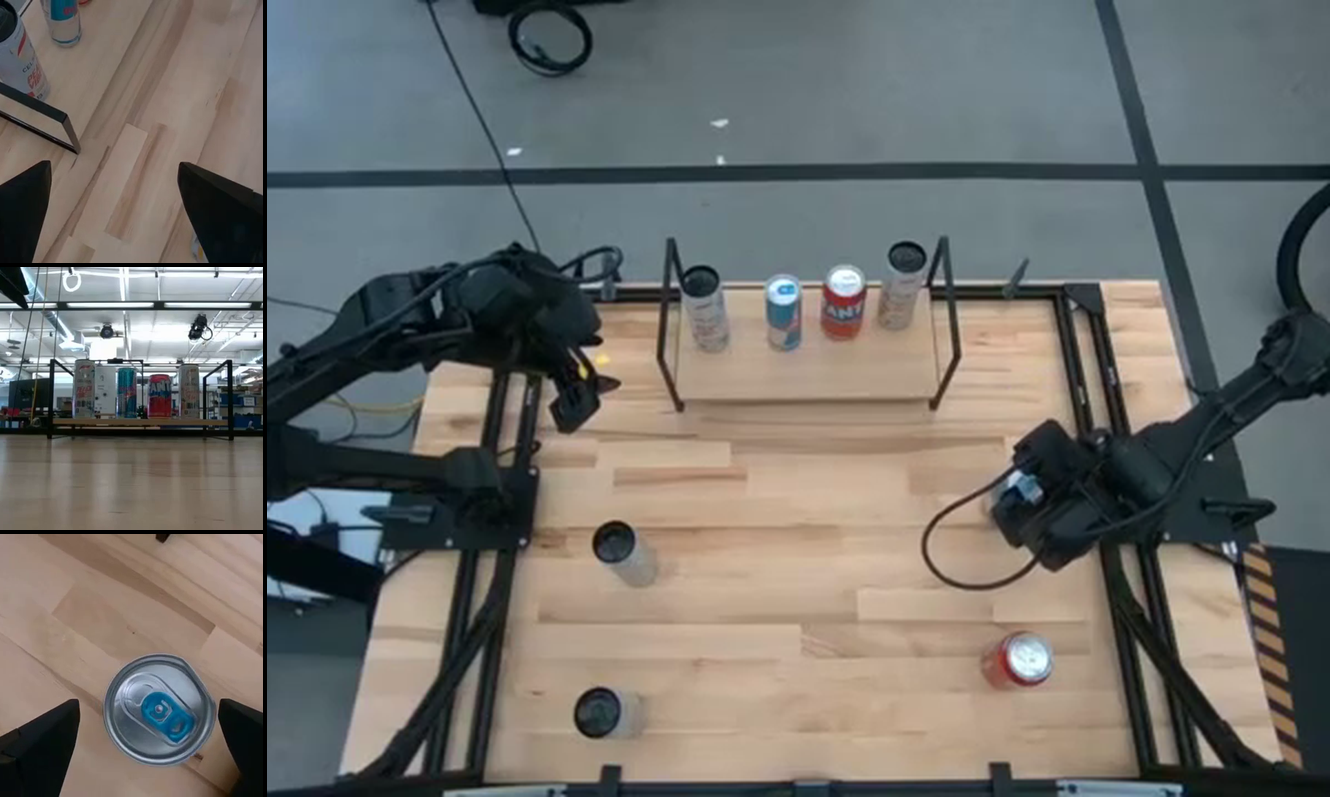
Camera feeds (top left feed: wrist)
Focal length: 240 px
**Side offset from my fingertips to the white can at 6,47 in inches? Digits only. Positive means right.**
-4

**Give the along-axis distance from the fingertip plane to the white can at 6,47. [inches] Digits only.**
6

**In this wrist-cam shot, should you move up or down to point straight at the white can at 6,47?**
up

